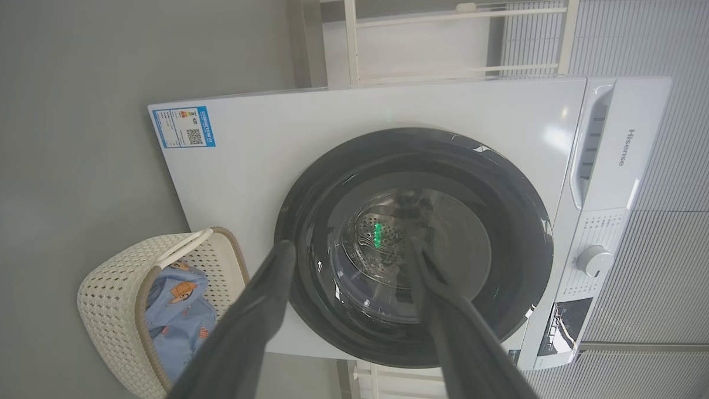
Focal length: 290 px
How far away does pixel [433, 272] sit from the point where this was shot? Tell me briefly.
The picture puts pixel [433, 272] at a depth of 8.8 cm.
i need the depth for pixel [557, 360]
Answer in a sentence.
The distance between the camera and pixel [557, 360] comes out to 60.2 cm.
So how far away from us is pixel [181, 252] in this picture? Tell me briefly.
The range from the camera to pixel [181, 252] is 41.0 cm.
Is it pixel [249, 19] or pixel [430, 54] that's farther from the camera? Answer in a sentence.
Ranking pixel [249, 19] and pixel [430, 54] by depth, the farther comes out as pixel [430, 54].
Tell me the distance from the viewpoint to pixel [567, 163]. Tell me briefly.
Pixel [567, 163] is at a depth of 45.1 cm.
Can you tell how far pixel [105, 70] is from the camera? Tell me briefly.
Along the camera's viewing axis, pixel [105, 70] is 46.2 cm out.
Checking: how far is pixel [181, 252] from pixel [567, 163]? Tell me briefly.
The Euclidean distance from pixel [181, 252] to pixel [567, 163] measures 60.2 cm.
